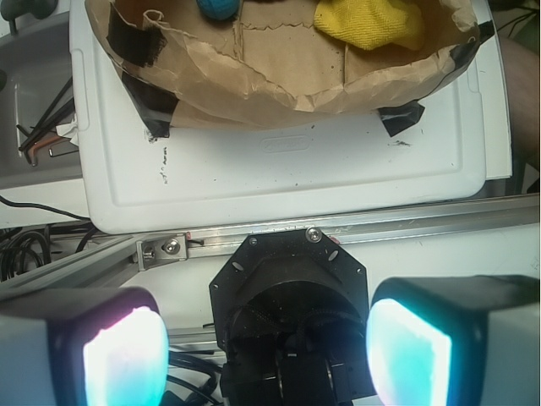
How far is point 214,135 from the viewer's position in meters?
0.280

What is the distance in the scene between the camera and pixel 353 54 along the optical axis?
265mm

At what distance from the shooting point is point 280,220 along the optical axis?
0.919 feet

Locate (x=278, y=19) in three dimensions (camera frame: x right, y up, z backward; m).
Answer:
(0.022, 0.189, -0.273)

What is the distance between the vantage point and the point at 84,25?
27.0 centimetres

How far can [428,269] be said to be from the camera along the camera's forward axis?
275mm

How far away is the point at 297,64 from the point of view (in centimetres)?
27.1

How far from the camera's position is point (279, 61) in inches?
10.71

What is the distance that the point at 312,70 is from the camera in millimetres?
270

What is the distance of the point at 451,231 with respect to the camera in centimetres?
27.1
